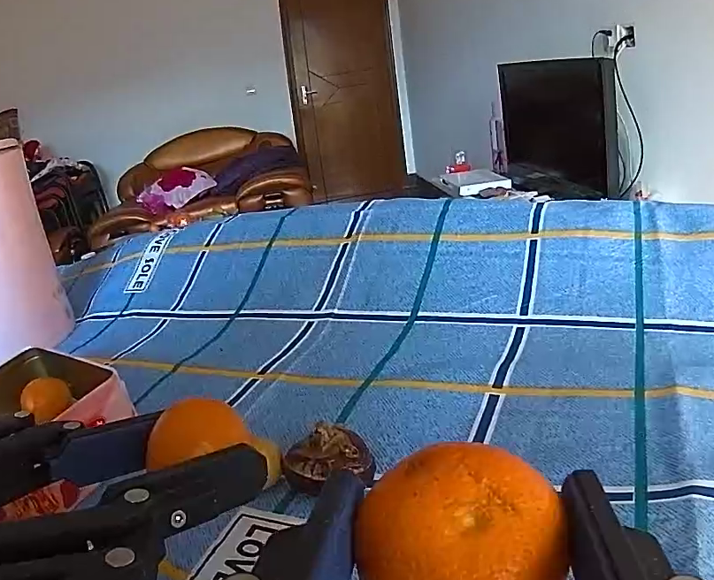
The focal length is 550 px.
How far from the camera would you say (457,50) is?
299.9cm

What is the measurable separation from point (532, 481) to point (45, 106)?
4833 mm

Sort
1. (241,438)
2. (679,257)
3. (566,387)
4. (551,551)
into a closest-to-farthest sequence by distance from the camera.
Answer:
(551,551) < (241,438) < (566,387) < (679,257)

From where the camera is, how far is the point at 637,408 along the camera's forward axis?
243 millimetres

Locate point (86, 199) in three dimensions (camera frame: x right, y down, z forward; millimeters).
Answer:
(-2100, -721, 3781)

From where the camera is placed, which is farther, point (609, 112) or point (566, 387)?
point (609, 112)

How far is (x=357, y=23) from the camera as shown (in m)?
4.15

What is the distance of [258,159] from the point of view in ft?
12.03

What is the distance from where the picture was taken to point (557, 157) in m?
1.74

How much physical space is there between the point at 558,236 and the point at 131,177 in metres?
3.98

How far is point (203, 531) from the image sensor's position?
8.91 inches

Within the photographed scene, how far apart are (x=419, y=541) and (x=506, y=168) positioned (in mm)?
2326

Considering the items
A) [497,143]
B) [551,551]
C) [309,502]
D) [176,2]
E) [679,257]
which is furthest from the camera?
[176,2]

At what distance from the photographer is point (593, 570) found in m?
0.08

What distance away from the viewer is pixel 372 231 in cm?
45.4

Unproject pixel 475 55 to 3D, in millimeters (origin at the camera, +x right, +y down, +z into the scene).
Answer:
(595, -1295, 2729)

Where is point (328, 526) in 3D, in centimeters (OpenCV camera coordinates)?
(-0.6, 4.1, 9.0)

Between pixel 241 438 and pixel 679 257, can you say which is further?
pixel 679 257

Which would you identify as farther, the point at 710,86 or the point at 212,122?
the point at 212,122

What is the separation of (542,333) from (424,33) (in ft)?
12.32

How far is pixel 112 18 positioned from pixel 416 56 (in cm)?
248.9

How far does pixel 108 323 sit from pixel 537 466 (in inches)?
17.32

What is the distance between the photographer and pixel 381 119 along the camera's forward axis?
14.647 feet
